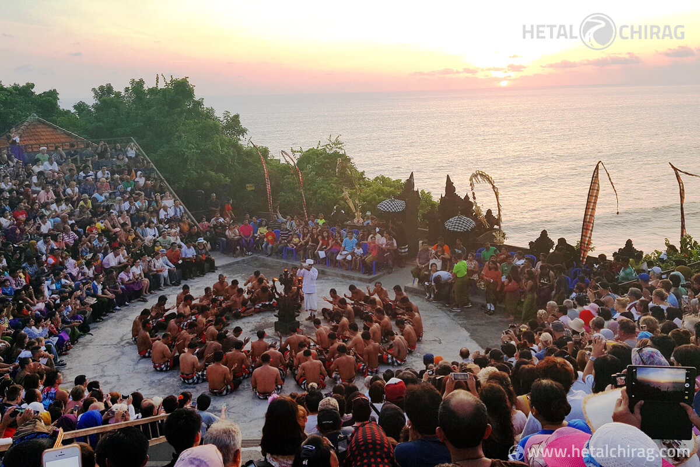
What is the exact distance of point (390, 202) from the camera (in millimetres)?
18359

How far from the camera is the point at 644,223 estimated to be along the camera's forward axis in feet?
172

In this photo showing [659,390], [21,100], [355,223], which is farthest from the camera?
[21,100]

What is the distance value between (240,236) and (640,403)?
57.6 ft

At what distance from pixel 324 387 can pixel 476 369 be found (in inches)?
167

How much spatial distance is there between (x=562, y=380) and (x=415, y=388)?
162 centimetres

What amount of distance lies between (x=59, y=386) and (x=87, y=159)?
1313cm

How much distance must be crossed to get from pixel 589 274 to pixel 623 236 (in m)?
38.6

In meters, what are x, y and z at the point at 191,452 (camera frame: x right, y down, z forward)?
(-1.10, 1.52, 3.77)

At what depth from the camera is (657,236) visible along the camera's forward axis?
4712 centimetres

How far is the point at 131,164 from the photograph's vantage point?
21484mm

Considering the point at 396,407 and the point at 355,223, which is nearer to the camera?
the point at 396,407

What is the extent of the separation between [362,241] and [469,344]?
6318 millimetres

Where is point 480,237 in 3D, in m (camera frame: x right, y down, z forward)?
(4.04, 0.14, 16.88)

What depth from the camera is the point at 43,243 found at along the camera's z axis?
15297 mm

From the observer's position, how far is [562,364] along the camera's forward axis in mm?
5371

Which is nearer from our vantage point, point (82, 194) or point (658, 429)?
point (658, 429)

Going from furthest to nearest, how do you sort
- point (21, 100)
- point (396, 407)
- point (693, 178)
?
1. point (693, 178)
2. point (21, 100)
3. point (396, 407)

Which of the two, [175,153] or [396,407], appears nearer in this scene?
[396,407]

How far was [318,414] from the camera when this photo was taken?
542 cm

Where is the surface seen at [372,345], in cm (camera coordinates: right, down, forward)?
(44, 221, 1073)

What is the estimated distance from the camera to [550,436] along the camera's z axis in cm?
392

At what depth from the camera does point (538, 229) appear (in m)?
52.0
